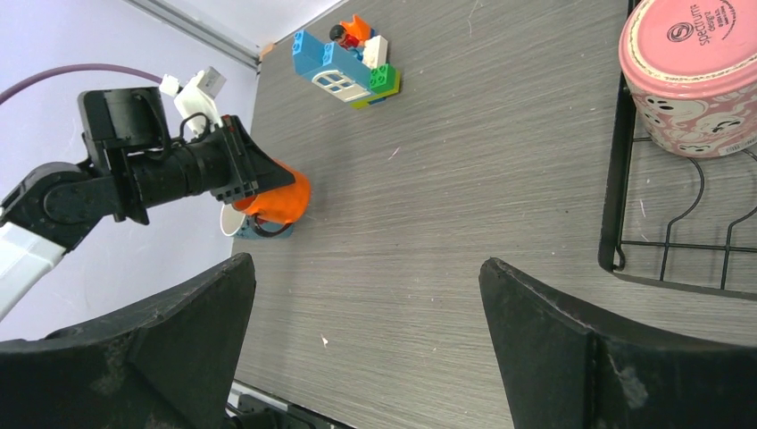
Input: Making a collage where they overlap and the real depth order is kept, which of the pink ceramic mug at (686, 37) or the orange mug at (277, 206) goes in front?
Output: The pink ceramic mug
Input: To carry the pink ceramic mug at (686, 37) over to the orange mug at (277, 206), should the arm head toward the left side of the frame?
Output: Yes
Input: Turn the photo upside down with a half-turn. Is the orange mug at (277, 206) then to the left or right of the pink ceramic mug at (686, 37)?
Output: Right
